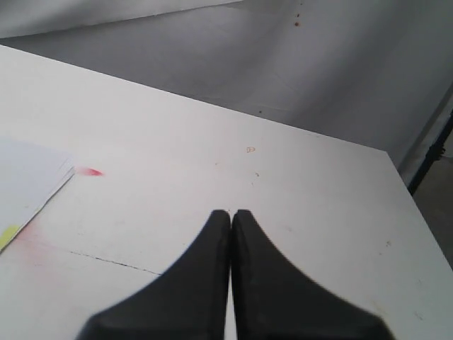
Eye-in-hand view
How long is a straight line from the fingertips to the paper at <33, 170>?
374 mm.
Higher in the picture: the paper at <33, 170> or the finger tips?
The paper at <33, 170>.
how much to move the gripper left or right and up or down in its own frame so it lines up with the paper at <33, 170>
Left 225 mm and down 87 mm.
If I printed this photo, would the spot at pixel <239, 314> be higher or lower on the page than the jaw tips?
Lower.
